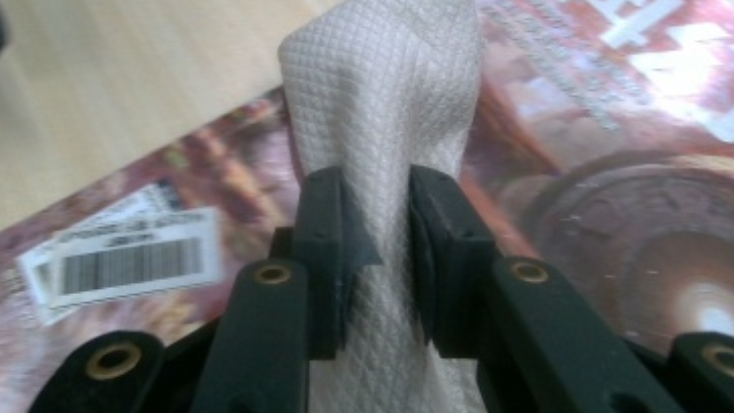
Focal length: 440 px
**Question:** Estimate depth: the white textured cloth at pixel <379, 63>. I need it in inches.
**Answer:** 3.5 in

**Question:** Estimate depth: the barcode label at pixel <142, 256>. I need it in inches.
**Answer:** 4.2 in

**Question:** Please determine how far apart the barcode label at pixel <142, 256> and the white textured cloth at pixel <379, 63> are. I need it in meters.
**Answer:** 0.073 m

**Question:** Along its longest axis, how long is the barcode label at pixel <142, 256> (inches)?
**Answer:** 1.5 in

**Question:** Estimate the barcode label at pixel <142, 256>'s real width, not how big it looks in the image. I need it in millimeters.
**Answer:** 18 mm

